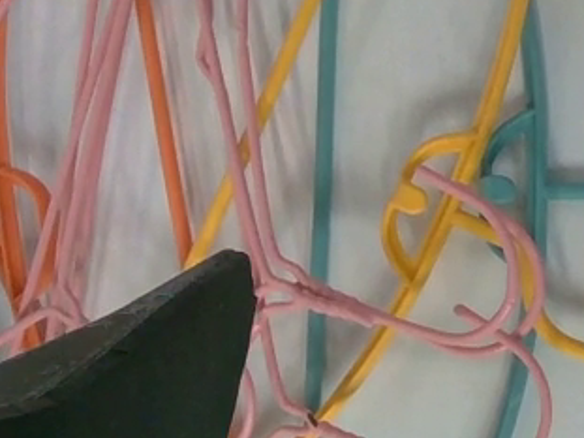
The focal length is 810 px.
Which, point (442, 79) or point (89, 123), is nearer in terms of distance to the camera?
point (442, 79)

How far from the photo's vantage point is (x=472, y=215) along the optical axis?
305mm

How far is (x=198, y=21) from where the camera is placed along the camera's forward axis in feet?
1.224

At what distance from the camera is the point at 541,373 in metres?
0.293

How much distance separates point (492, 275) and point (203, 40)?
0.160 meters

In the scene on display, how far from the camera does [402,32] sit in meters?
0.326

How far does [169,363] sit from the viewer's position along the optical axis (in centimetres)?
11.7

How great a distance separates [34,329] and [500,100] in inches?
9.58

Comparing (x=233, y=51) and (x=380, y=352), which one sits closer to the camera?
(x=380, y=352)

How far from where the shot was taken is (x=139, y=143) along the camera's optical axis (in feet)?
1.274

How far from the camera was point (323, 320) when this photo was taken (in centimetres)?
34.3

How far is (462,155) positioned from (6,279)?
0.230 metres

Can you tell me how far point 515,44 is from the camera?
29.4 cm

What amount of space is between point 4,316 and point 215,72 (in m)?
0.164

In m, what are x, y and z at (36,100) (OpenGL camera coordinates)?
(-0.117, 0.057, -0.417)

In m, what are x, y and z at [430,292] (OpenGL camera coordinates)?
(0.055, -0.029, -0.320)

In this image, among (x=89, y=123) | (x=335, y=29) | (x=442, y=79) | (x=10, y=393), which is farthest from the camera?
(x=89, y=123)

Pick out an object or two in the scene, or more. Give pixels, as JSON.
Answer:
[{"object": "teal hanger", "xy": [331, 96]}, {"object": "pink hangers", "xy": [119, 4]}]
